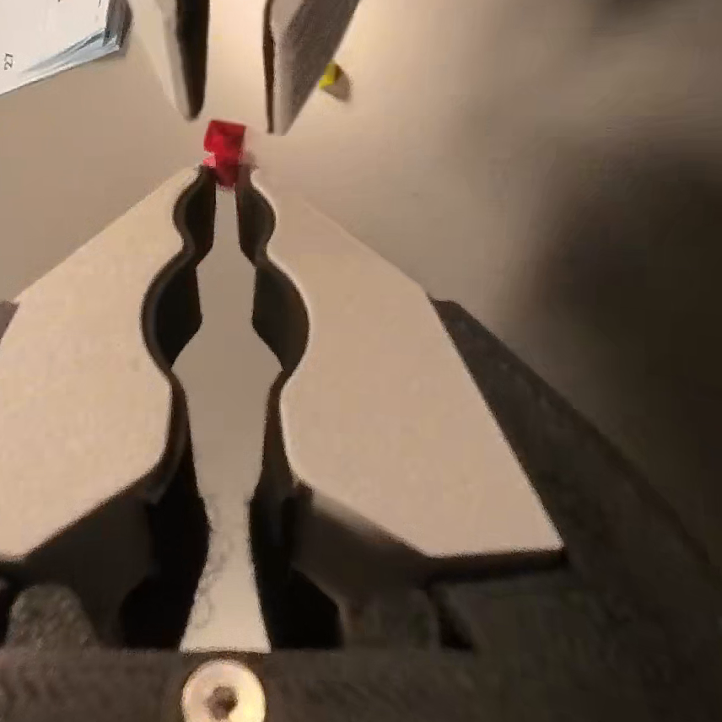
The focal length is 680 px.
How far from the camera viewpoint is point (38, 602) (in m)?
0.060

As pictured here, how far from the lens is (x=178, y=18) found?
0.379ft

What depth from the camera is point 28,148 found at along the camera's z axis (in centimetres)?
26.5

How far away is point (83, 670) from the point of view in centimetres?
5.4

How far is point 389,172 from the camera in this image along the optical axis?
19.1 cm

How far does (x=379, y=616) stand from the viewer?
0.214ft

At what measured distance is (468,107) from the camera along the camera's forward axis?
0.601ft

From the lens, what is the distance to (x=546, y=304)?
169mm

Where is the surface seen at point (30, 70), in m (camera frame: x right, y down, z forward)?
(-0.151, -0.133, 0.272)

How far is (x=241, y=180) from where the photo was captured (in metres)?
0.130
